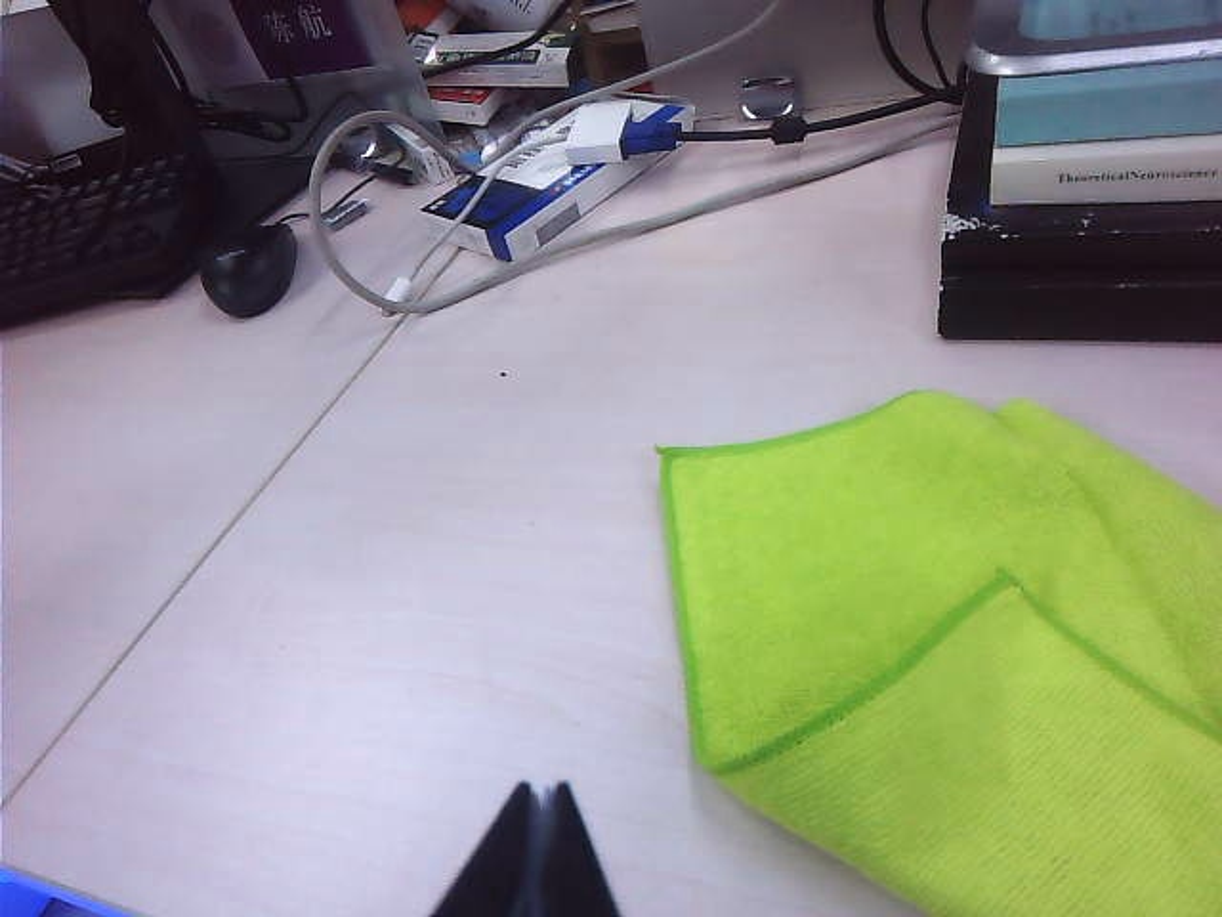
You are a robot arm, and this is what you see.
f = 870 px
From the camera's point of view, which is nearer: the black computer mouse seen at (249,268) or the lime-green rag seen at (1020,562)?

the lime-green rag

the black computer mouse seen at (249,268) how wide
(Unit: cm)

6.6cm

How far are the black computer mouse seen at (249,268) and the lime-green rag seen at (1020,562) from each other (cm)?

52.0cm

